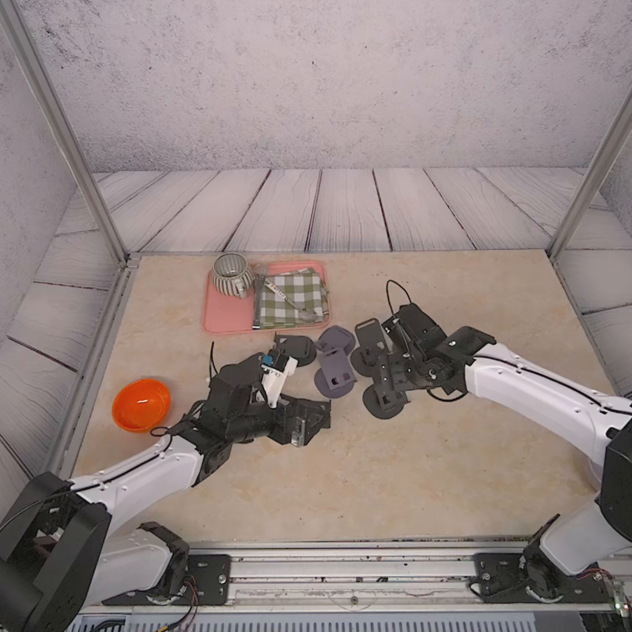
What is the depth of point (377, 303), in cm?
113.9
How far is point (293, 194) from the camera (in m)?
1.141
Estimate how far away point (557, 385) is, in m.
0.517
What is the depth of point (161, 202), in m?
1.156
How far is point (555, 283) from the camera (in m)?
1.182
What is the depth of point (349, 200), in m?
1.153
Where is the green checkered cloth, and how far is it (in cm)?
(305, 288), 114.4 cm
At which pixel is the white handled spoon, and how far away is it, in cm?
(309, 315), 107.8 cm
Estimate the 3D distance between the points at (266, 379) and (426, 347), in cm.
27.6
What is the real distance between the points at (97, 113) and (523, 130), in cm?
92.2
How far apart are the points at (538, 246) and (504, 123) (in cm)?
41.6
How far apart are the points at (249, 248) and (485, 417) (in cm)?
73.2
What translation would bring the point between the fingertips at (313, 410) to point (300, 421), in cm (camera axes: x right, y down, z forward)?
-2.1, -0.9, -10.0
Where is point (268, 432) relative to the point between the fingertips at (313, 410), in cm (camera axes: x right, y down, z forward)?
-7.5, 1.2, -8.7
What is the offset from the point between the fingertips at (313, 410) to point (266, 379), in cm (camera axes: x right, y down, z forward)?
-7.9, -6.9, -6.4
